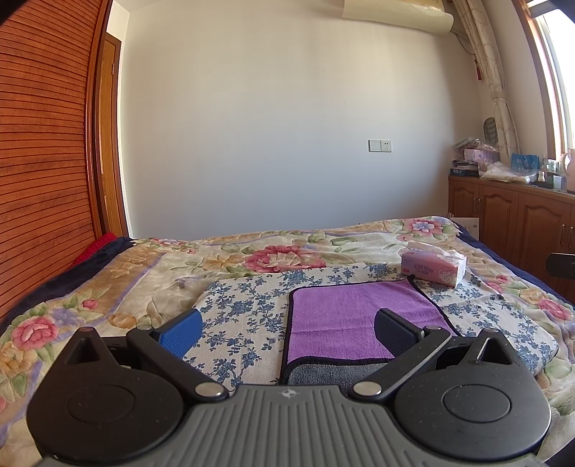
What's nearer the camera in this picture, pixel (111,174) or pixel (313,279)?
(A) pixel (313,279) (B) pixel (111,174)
A

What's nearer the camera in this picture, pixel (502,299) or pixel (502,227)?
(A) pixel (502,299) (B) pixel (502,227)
A

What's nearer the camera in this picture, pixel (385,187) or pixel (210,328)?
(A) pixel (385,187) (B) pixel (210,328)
B

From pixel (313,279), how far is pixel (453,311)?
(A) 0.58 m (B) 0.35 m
B

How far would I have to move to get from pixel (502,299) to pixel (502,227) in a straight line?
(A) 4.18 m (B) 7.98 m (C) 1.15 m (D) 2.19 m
C

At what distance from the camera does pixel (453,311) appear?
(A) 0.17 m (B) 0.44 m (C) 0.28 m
B

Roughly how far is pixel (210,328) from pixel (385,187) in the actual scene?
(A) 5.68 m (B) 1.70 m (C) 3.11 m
B

